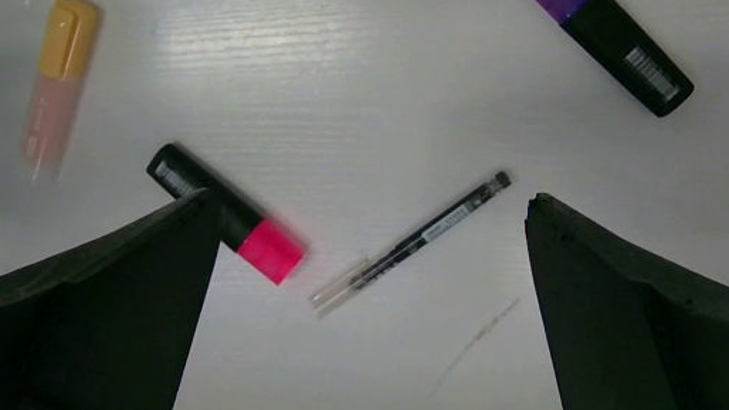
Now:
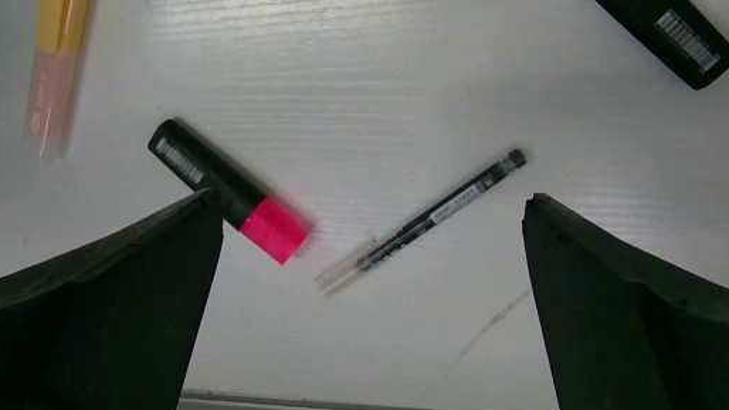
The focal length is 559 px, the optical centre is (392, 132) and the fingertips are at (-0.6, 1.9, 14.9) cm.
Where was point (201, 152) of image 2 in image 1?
[200, 175]
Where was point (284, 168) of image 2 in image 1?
[281, 191]
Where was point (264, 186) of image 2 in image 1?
[261, 208]
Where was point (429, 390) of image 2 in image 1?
[417, 406]
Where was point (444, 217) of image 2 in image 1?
[435, 236]
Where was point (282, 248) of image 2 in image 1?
[278, 269]
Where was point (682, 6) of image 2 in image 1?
[647, 44]
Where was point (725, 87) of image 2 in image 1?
[684, 115]
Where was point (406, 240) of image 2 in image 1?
[398, 258]
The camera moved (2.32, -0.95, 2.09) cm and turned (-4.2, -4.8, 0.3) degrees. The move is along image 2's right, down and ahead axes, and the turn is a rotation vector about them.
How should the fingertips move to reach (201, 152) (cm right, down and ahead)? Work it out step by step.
Same point in image 1: (200, 175)
Lens distortion: small
With the camera's turn undone = (200, 175) rotated by (4.2, 4.8, -0.3) degrees = (252, 134)
Parallax in x = 252 - 201 = 51 px
Pixels from centre = 252 - 392 = -140 px
Depth = (focal length × move right - pixels from centre × move ahead) / parallax = (559 × 2.32 - (-140) × 2.09) / 51 = (1296.88 - (-292.6)) / 51 = 1589.48 / 51 = 31.2 cm
Right of the camera = (x - centre x) × depth / focal length = (201 - 392) × 31.2 / 559 = -10.7 cm
Down from the camera = (y - centre y) × depth / focal length = (152 - 132) × 31.2 / 559 = 1.1 cm
From the fingertips = (right, down, depth) - fingertips = (-10.7, 1.1, 31.2) - (-0.6, 1.9, 14.9) = (-10.1, -0.8, 16.3) cm
Is that point where the fingertips would close? no
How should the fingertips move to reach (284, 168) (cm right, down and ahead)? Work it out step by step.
Same point in image 1: (281, 191)
Lens distortion: small
With the camera's turn undone = (281, 191) rotated by (4.2, 4.8, -0.3) degrees = (330, 150)
Parallax in x = 330 - 284 = 46 px
Pixels from centre = 330 - 392 = -62 px
Depth = (focal length × move right - pixels from centre × move ahead) / parallax = (559 × 2.32 - (-62) × 2.09) / 46 = (1296.88 - (-129.58)) / 46 = 1426.46 / 46 = 31.0 cm
Right of the camera = (x - centre x) × depth / focal length = (284 - 392) × 31.0 / 559 = -6.0 cm
Down from the camera = (y - centre y) × depth / focal length = (168 - 132) × 31.0 / 559 = 2.0 cm
From the fingertips = (right, down, depth) - fingertips = (-6.0, 2.0, 31.0) - (-0.6, 1.9, 14.9) = (-5.4, 0.1, 16.1) cm
Is that point where the fingertips would close? no
